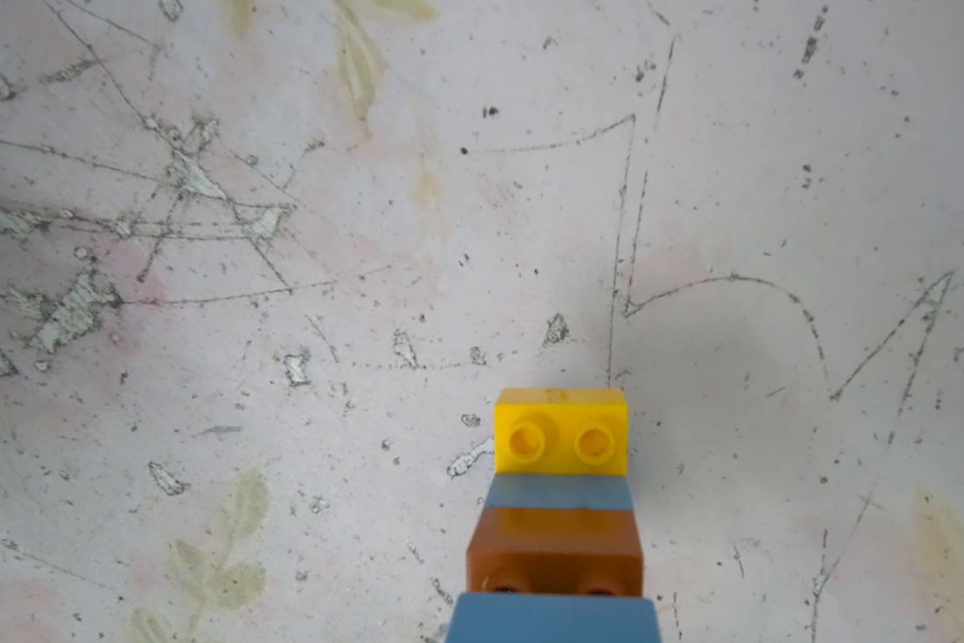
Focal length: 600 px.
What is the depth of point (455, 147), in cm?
18.6
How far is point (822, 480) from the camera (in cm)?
19.8
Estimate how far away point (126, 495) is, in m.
0.213
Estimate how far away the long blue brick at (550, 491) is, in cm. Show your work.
True span ≈ 3.1 cm
Edges: (489, 490), (630, 493)
Span in the image = √((630 − 489)² + (493 − 490)²) = 141 px
Depth = focal length × true span ÷ span in the image = 600 × 3.1 ÷ 141 = 13.2 cm
